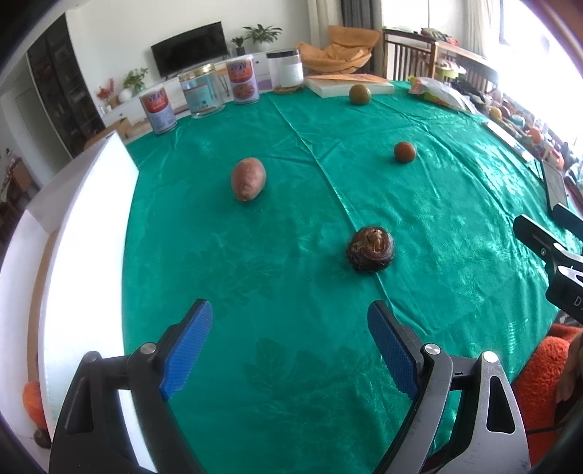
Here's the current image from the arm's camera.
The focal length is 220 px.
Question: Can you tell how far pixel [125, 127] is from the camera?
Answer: 189.1 cm

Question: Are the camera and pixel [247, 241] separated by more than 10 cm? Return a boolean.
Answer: true

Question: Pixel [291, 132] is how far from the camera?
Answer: 34.3 cm

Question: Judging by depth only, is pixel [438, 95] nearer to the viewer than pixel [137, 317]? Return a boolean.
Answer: false

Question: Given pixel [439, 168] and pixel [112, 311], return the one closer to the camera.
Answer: pixel [112, 311]

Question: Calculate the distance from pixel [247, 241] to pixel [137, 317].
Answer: 14.4 cm

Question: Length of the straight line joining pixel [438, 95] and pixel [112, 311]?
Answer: 75.0 cm

